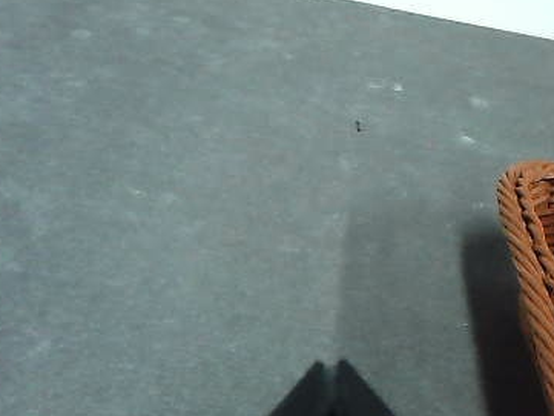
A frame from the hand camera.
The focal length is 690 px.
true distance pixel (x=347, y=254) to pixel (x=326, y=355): 7.6 centimeters.
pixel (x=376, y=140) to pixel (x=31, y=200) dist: 22.4 centimeters.
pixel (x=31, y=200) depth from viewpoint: 36.2 centimeters.
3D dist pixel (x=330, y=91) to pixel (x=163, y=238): 22.9 centimeters.
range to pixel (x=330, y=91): 53.0 centimeters.
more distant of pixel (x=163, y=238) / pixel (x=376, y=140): Pixel (x=376, y=140).
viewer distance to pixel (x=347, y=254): 36.1 centimeters.
